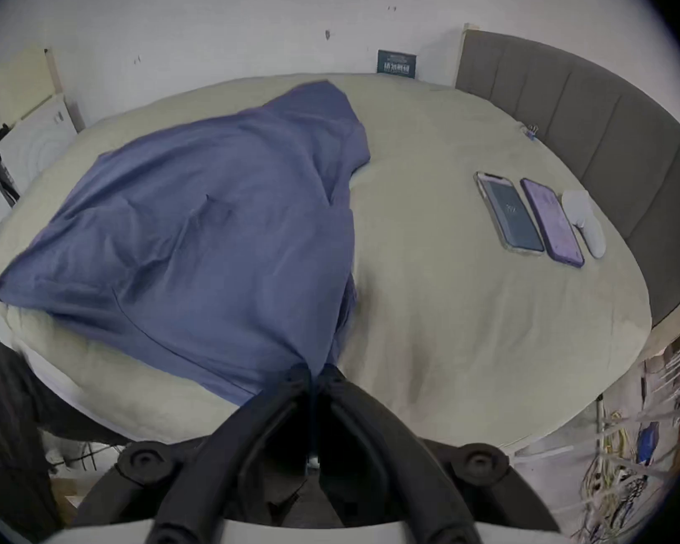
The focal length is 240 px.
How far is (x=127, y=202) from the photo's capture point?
223mm

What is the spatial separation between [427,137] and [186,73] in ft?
3.846

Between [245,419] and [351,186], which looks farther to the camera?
[351,186]

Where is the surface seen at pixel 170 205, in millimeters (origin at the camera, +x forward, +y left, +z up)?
(226, 200, 79)

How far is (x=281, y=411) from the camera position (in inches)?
2.79

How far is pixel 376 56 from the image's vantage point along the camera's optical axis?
741 millimetres

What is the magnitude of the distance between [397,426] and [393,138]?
390mm

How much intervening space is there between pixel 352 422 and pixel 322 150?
0.309 meters

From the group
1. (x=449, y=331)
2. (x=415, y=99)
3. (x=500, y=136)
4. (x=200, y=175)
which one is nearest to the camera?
(x=449, y=331)

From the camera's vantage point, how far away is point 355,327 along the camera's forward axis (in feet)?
0.603

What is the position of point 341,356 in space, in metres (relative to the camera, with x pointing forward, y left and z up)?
(0.172, -0.002, -0.063)

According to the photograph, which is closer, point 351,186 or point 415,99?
point 351,186

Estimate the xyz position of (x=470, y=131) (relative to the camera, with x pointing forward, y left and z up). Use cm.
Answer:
(38.7, -27.6, 28.2)

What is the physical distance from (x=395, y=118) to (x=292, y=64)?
764 mm

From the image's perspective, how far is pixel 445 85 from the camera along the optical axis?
30.89 inches

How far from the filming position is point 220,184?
24.4 cm

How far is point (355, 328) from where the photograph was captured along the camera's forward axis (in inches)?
7.21

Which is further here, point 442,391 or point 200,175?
point 200,175

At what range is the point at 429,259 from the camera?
21.7cm

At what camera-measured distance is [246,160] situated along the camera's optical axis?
0.896 ft

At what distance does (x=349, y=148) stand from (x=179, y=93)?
1119 millimetres

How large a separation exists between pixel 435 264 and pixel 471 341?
0.079m

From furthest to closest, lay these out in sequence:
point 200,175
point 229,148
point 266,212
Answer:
point 229,148 → point 200,175 → point 266,212
